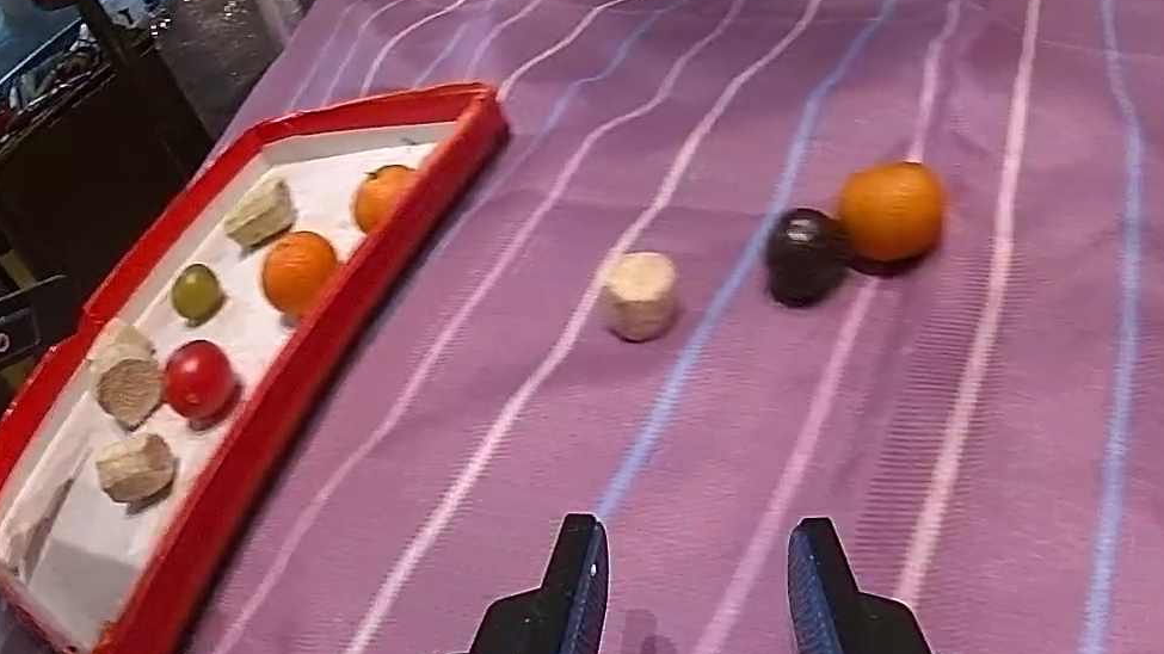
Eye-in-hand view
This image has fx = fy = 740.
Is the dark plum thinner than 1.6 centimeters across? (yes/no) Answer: No
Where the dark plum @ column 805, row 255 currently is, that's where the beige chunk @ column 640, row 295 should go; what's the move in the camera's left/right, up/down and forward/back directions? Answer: 4.8 centimeters right, 1.1 centimeters up, 0.5 centimeters back
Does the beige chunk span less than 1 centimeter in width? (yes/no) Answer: No
